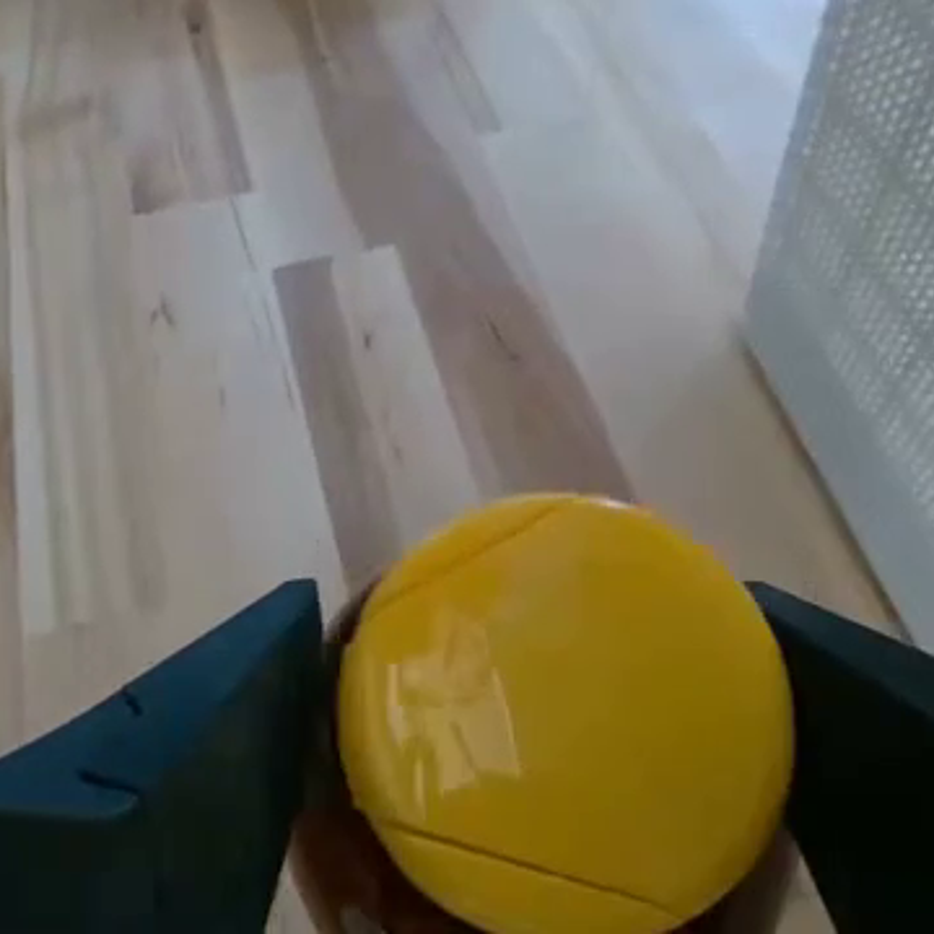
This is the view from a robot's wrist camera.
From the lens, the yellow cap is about 3.2 in away.
